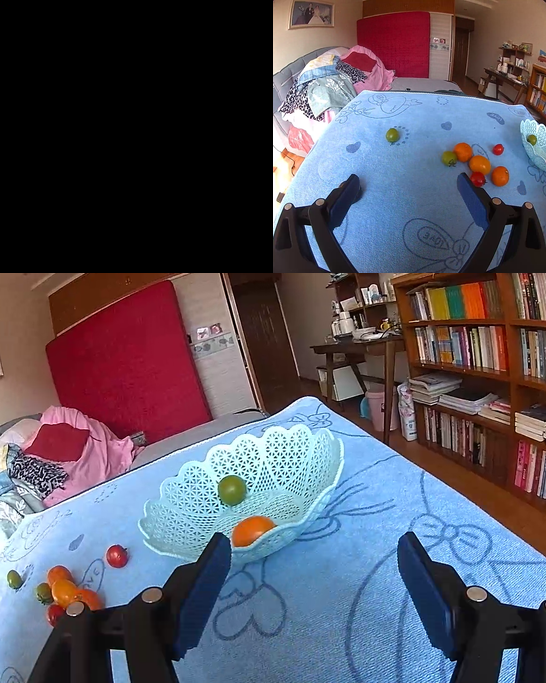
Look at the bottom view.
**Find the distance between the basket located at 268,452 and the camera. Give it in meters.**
It's 0.359 m away.

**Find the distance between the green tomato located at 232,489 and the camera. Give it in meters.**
It's 0.316 m away.

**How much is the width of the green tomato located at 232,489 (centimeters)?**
About 3.4 cm, judging by the image.

